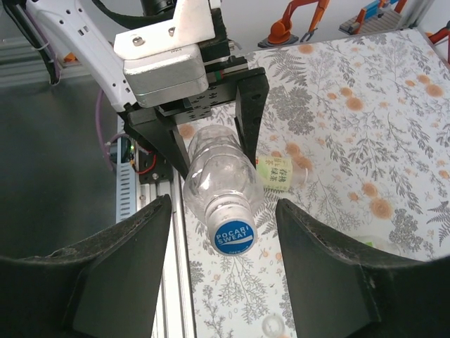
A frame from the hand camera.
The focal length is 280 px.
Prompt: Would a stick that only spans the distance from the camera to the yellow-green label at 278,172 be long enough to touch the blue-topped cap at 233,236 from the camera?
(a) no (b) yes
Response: b

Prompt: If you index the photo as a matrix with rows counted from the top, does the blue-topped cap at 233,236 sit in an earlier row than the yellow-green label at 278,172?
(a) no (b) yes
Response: a

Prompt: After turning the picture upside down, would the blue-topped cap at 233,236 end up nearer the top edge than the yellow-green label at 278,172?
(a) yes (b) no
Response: a

